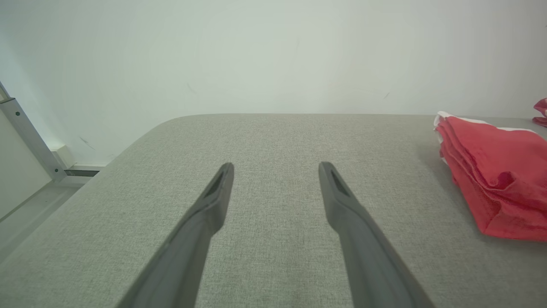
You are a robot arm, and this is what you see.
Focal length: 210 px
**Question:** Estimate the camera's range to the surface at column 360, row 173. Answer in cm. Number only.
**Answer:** 27.0

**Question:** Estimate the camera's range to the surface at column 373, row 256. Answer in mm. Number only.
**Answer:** 62

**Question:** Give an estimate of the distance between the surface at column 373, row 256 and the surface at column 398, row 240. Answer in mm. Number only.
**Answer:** 170

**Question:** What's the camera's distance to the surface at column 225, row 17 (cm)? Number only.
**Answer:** 52.4

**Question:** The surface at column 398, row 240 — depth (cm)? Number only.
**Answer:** 19.8

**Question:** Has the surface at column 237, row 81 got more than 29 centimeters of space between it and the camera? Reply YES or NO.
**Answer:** YES.

